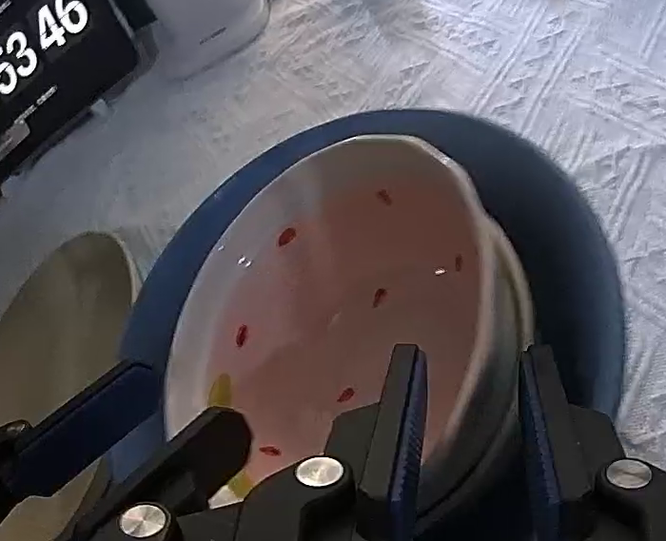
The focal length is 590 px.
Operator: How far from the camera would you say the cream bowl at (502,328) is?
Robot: 11.9 cm
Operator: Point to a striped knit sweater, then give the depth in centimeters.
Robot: No striped knit sweater in view, so I can't say.
